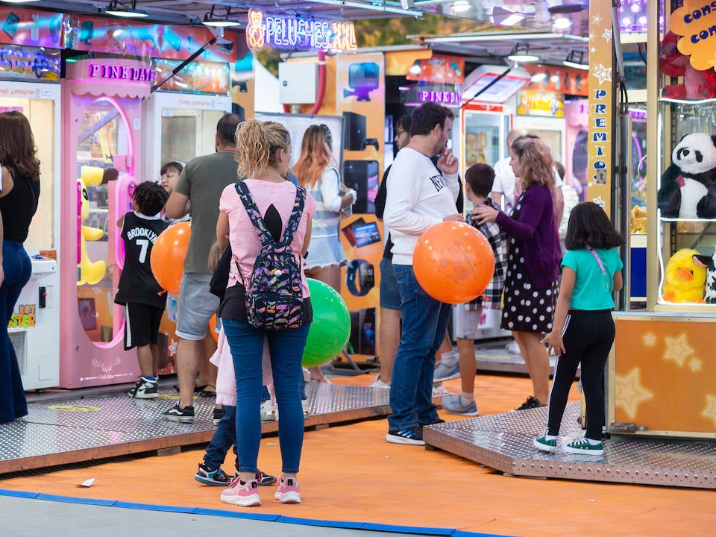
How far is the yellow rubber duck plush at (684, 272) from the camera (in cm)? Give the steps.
Edge pixels: (684, 248), (684, 303)
Real size ~ 28.7 cm
Apparent size = 303 - 248 = 55 px
Focal length ~ 2680 px
Distance from the camera = focal length * real size / apparent size = 2680 * 28.7 / 55 = 1398.5 cm
